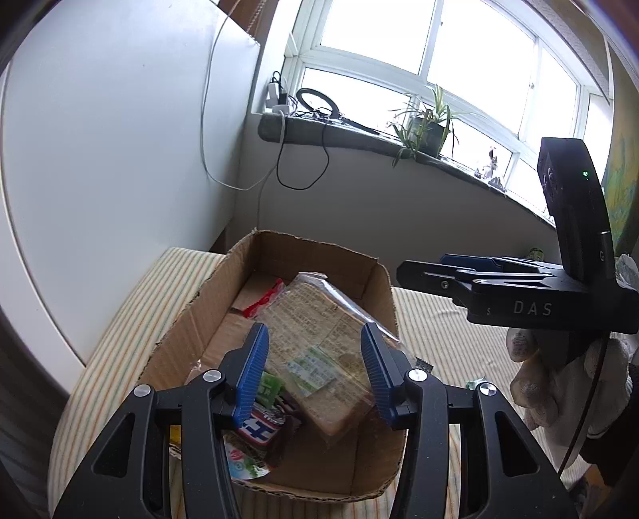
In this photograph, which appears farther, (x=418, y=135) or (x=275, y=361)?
(x=418, y=135)

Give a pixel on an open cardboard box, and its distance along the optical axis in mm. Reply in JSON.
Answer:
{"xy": [304, 248], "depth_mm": 304}

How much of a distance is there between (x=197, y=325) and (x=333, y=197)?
565 mm

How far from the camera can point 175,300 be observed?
0.256 m

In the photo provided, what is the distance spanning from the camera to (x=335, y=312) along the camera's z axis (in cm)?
17.0

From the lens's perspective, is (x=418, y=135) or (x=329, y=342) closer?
(x=329, y=342)

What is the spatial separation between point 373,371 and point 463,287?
67mm

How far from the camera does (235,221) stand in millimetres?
723

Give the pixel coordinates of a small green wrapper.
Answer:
(474, 385)

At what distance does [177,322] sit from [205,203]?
1.234 ft

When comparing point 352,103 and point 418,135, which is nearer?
point 418,135

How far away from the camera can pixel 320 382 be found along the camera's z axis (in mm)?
155

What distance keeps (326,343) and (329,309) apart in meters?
0.025

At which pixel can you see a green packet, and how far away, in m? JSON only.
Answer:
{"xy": [268, 386], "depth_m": 0.154}

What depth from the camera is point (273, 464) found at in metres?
0.123

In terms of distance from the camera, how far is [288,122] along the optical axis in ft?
1.867

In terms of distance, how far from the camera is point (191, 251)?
13.11 inches

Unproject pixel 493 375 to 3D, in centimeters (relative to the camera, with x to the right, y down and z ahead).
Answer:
(24.9, 15.3, 24.9)

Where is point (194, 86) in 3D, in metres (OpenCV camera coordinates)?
(-0.179, -0.267, 0.262)

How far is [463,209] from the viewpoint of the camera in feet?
2.238
